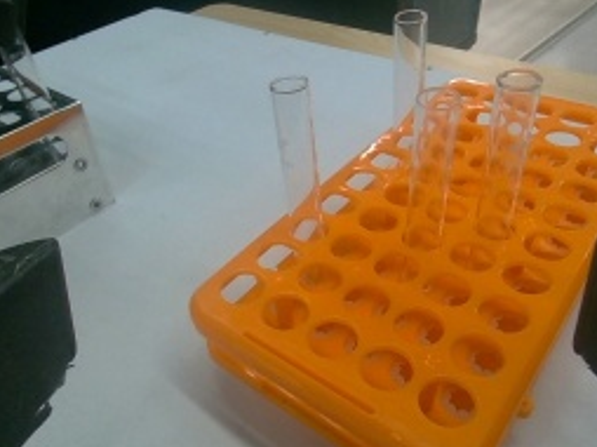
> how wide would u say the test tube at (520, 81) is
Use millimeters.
14 millimeters
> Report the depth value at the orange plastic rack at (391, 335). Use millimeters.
185 millimeters
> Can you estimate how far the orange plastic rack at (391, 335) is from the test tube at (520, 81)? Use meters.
0.100 meters
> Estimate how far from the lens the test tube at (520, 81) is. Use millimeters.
178 millimeters
